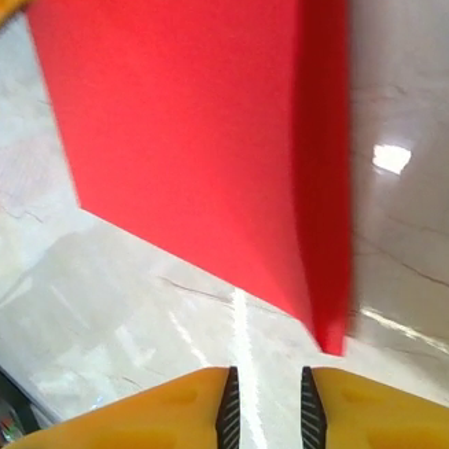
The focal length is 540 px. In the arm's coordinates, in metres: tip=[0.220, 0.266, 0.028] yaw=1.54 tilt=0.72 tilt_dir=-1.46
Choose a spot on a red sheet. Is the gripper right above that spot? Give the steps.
Red sheet: at (190, 19)
Spot straight below the gripper: (332, 331)
Offset right in the image ~ -0.032 m
Offset up in the image ~ 0.055 m
Image right, in the arm's axes = (cos(yaw), sin(yaw)) = (cos(1.54), sin(1.54)) = (0.031, 1.000)
Image up, in the arm's axes = (-sin(yaw), cos(yaw)) = (-1.000, 0.031)
Move = offset right * image right + offset up * image up = -0.032 * (0.031, 1.000) + 0.055 * (-1.000, 0.031) = (-0.056, -0.030) m
New position = tip + move = (0.220, 0.266) + (-0.056, -0.030) = (0.164, 0.236) m
Distance to move = sqrt((-0.056)**2 + (-0.030)**2) = 0.064 m
Lined up (within 0.02 m)? 0.064 >= 0.02, so no
